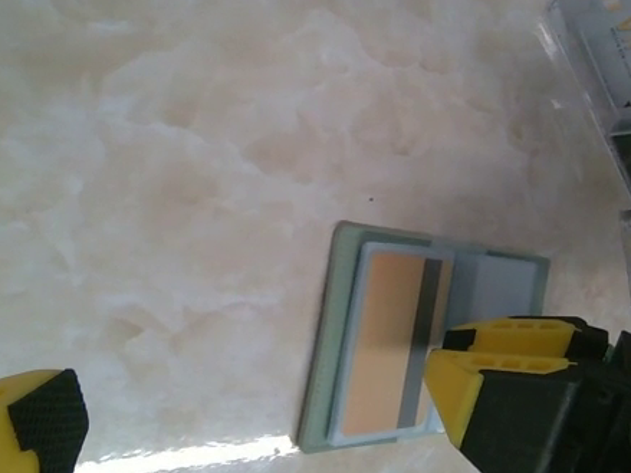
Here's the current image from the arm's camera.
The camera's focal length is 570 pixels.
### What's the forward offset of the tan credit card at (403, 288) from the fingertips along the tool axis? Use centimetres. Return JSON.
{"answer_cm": 15.7}

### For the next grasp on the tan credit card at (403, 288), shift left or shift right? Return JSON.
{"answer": "right"}

